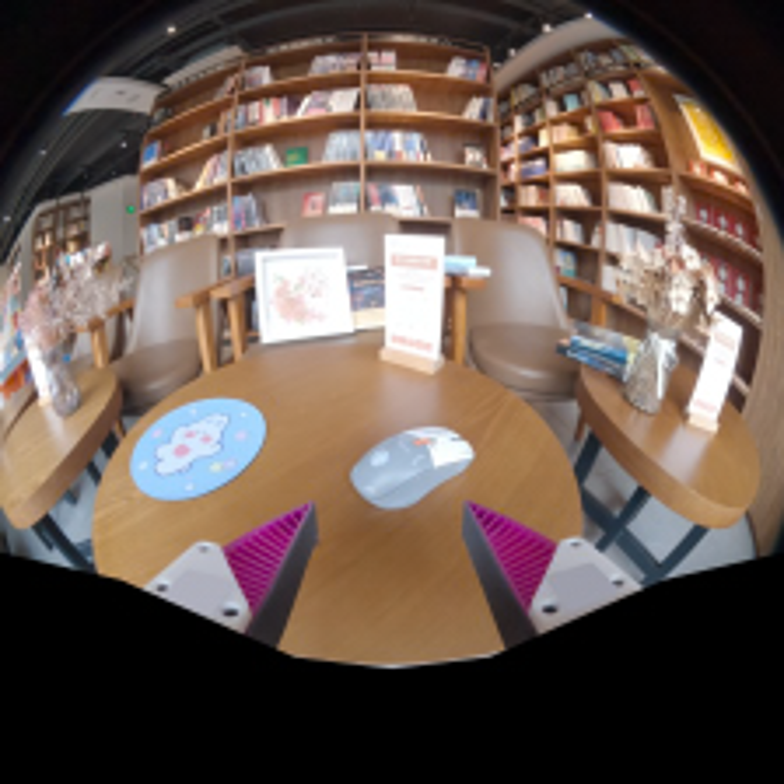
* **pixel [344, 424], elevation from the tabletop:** 0 cm
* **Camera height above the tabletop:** 23 cm
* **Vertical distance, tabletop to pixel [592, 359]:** 2 cm
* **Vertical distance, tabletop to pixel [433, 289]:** 13 cm
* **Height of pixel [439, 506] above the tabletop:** 0 cm
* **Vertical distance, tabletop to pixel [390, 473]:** 3 cm
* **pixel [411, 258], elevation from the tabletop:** 18 cm
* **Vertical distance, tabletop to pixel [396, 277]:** 15 cm
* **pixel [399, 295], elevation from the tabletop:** 12 cm
